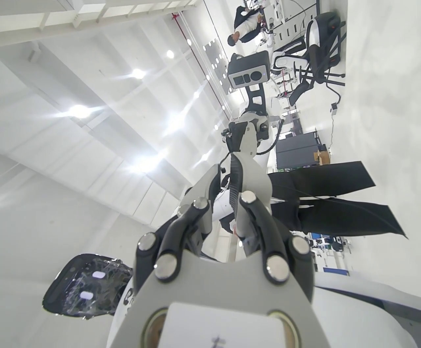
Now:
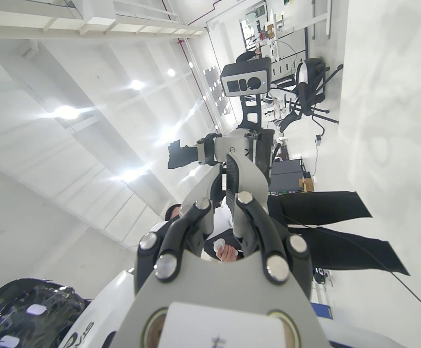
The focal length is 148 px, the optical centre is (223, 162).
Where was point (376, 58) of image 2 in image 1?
[375, 27]
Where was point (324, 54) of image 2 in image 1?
[338, 6]
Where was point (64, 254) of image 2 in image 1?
[104, 237]
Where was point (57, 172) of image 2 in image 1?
[83, 168]
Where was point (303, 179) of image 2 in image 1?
[318, 152]
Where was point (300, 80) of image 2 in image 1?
[310, 43]
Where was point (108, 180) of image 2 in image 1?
[128, 171]
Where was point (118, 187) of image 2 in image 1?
[138, 177]
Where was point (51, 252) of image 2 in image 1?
[93, 236]
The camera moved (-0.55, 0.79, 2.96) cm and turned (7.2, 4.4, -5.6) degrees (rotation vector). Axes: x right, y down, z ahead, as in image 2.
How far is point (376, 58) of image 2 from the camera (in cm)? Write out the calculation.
Match in image 1: (375, 27)
Lens distortion: small
Without the rotation = (375, 27) rotated by (-7.2, -4.4, 5.6) degrees = (351, 77)
Shift in x = 351 - 376 = -25 px
Pixels from centre = 351 - 223 = 128 px
Depth = (focal length × move right - pixels from centre × move ahead) / shift = (148 × (-0.55) - 128 × 2.96) / (-25) = (-81.4 - 378.88) / (-25) = -460.28 / (-25) = 18.4 cm
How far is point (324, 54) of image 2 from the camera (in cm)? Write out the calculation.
Match in image 1: (338, 6)
Lens distortion: small
Without the rotation = (338, 6) rotated by (-7.2, -4.4, 5.6) degrees = (322, 57)
Shift in y = 57 - 54 = 3 px, too small to triangulate
Depth ≈ 203.9 cm
